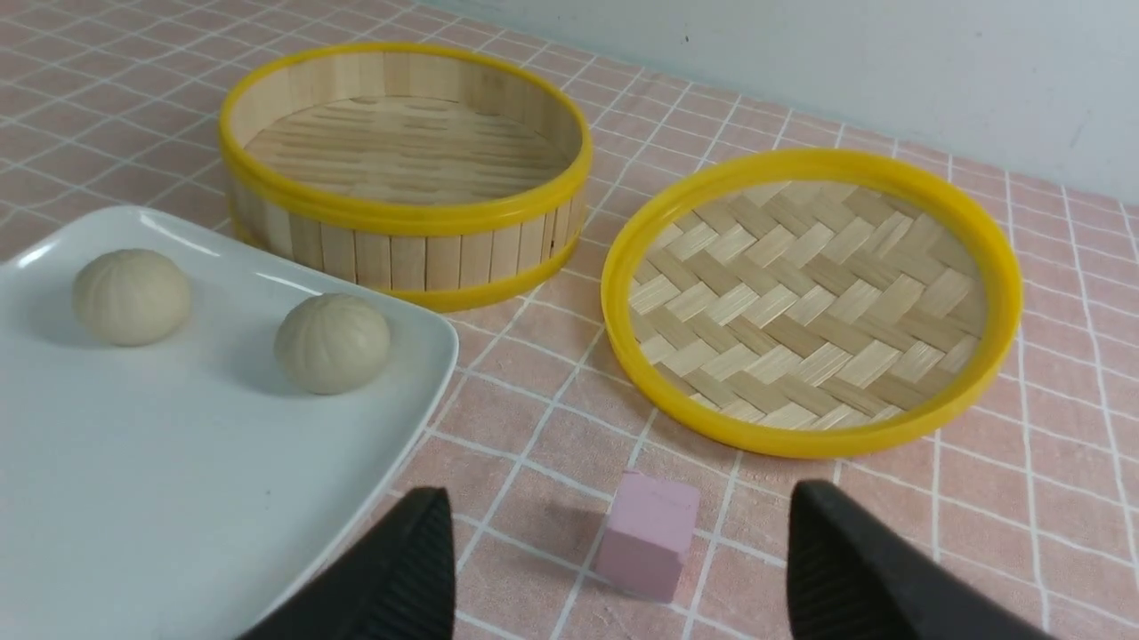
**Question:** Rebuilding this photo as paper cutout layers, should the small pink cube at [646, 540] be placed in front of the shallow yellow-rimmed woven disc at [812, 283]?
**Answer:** Yes.

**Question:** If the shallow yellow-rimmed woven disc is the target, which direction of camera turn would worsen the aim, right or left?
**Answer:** Left.

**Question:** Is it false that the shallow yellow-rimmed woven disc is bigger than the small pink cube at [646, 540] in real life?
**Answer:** No.

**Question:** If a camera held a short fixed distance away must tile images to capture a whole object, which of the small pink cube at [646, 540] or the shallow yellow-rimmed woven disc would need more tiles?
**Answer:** The shallow yellow-rimmed woven disc.

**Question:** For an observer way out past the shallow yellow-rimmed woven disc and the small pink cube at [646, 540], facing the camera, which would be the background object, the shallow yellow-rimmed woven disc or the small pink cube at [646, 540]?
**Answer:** The small pink cube.

